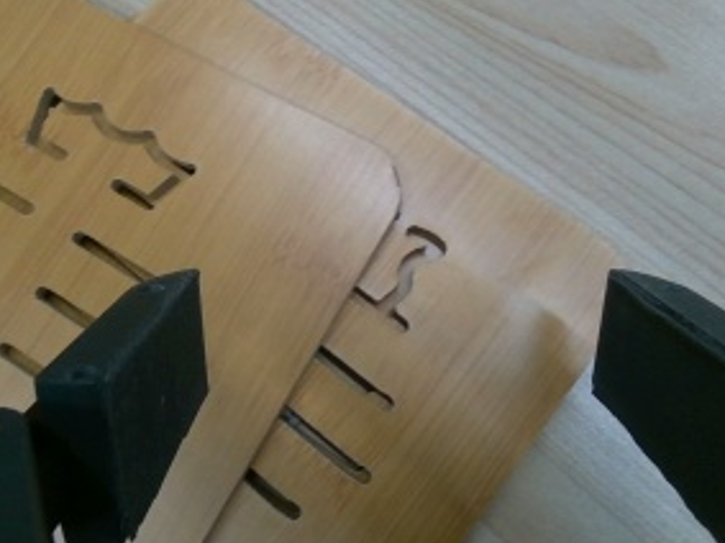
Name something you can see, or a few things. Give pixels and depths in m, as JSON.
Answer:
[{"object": "top board", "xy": [198, 193], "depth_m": 0.133}]

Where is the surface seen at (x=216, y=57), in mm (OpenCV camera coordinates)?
(-37, -54, 140)

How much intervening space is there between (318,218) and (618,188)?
72 millimetres

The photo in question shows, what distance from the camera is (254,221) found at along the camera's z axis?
0.426ft

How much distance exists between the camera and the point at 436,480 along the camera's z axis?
116mm

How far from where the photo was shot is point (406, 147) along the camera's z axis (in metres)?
0.132

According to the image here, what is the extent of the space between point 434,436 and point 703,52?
11.7 cm

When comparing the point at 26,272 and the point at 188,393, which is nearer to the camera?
the point at 188,393

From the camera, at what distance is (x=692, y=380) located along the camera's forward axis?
7.1 cm

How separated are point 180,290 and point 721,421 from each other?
0.240 feet

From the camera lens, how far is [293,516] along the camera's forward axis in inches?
4.64

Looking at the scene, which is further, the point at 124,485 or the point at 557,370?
the point at 557,370

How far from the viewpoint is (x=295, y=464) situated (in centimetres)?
11.9

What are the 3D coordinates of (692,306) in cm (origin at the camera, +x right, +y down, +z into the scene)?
(4.6, 0.5, 7.8)

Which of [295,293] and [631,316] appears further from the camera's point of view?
[295,293]

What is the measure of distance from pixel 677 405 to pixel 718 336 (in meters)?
0.011

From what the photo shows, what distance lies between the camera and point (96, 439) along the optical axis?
0.207ft

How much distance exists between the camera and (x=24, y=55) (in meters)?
0.143
